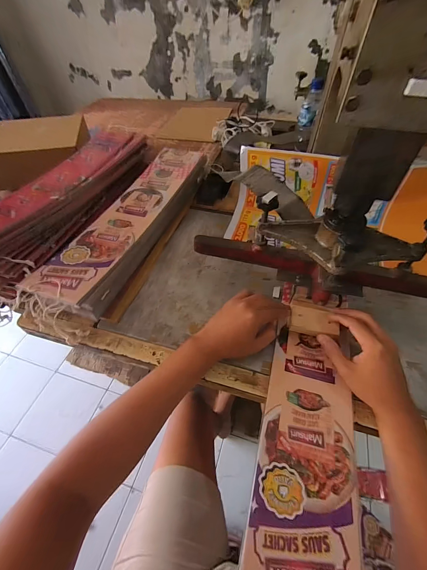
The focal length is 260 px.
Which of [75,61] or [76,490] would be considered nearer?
[76,490]

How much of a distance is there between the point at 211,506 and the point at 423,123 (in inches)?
27.40

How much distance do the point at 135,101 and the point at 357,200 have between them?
136.6 cm

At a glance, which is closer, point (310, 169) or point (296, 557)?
point (296, 557)

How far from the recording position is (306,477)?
1.084 feet

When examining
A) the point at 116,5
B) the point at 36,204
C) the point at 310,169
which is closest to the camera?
the point at 36,204

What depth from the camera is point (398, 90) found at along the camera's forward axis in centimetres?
24.6

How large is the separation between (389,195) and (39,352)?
179.9 cm

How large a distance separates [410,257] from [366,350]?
165mm

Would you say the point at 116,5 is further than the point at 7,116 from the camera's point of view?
No

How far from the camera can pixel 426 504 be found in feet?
1.015

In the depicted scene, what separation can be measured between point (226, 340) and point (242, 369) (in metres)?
0.075

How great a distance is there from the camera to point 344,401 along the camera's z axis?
387 mm

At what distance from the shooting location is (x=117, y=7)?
1445mm

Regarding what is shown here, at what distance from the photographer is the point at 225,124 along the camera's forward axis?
0.919m

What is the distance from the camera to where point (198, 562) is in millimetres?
442

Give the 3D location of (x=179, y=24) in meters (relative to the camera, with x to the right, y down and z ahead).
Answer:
(-0.185, -1.417, 1.405)

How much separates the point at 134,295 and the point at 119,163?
0.394 m

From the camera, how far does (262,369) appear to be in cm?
42.8

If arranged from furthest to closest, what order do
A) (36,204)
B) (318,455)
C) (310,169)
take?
1. (310,169)
2. (36,204)
3. (318,455)

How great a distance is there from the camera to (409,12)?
210 mm

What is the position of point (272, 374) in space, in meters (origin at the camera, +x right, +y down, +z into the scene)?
(0.096, 0.145, 0.417)

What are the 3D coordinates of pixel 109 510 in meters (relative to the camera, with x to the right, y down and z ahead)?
(-0.402, 0.875, 1.000)
